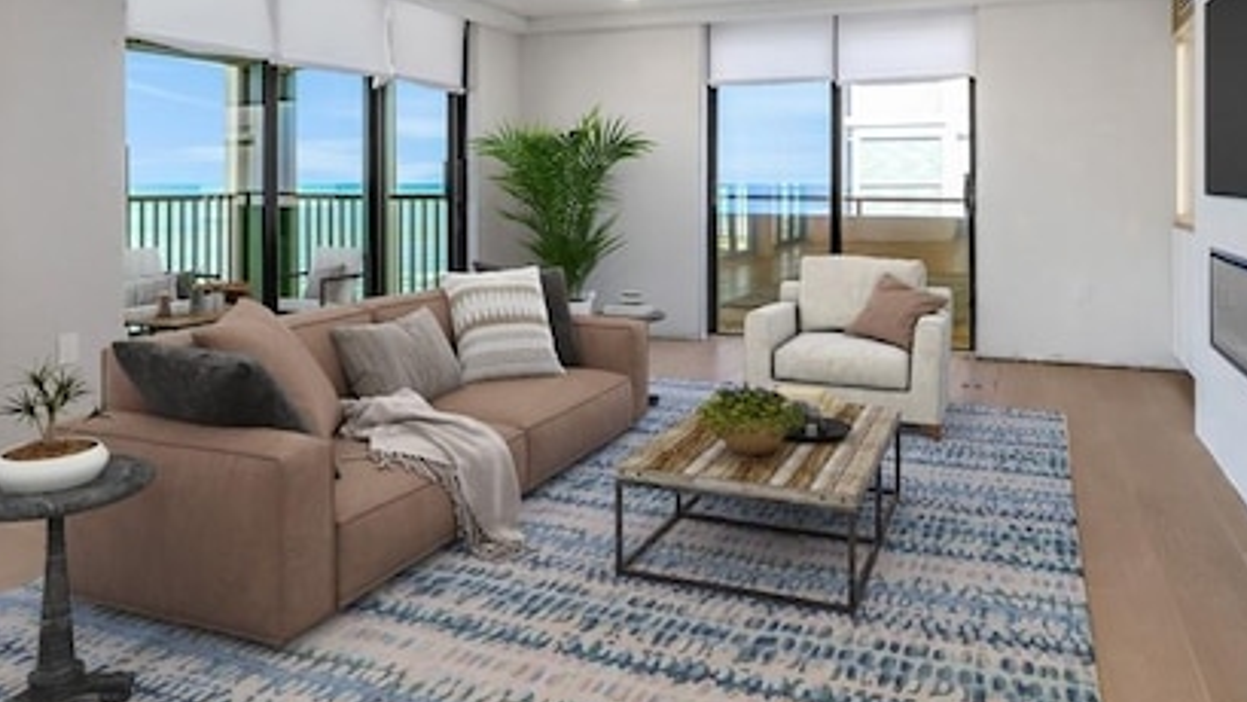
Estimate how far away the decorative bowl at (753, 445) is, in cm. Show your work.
Edge pixels: (719, 438), (787, 438)
True size ≈ 21.6 cm
Apparent size = 787 - 719 = 68 px
Focal length ≈ 900 px
Distance = focal length · true size / apparent size = 900 · 21.6 / 68 = 285.9 cm
